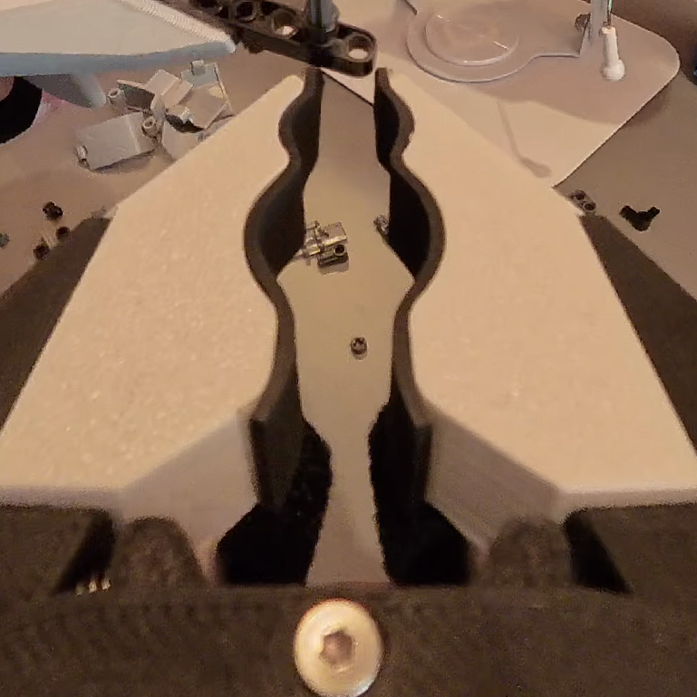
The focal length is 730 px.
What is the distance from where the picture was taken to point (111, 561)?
68 millimetres

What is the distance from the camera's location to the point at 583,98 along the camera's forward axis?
16.27 inches

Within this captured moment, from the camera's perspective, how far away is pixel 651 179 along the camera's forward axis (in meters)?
0.387

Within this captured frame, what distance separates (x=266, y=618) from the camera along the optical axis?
5.8cm

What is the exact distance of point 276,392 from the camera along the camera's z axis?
7.6 centimetres
